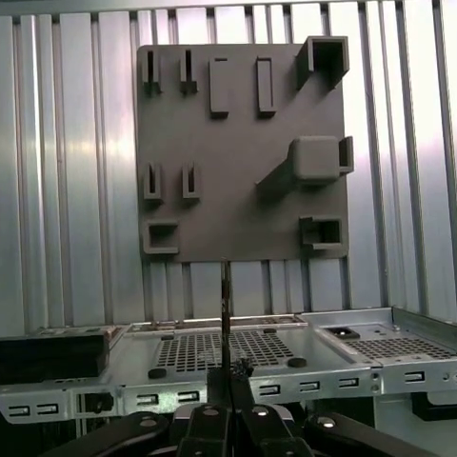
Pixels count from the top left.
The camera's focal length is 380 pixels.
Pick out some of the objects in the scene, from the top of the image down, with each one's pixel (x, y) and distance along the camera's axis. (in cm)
1. black plastic part: [326, 56]; 36.2 cm
2. black plastic part: [149, 63]; 35.9 cm
3. black plastic part: [219, 69]; 36.6 cm
4. black plastic part: [188, 83]; 36.0 cm
5. black plastic part: [266, 97]; 36.7 cm
6. black plastic part: [152, 179]; 36.2 cm
7. black plastic part: [191, 187]; 36.3 cm
8. black plastic part: [159, 237]; 35.1 cm
9. black plastic part: [341, 332]; 33.6 cm
10. black plastic part: [298, 362]; 22.0 cm
11. black plastic part: [154, 373]; 21.5 cm
12. black plastic part: [95, 403]; 20.1 cm
13. black plastic part: [138, 433]; 10.1 cm
14. black plastic part: [332, 433]; 10.2 cm

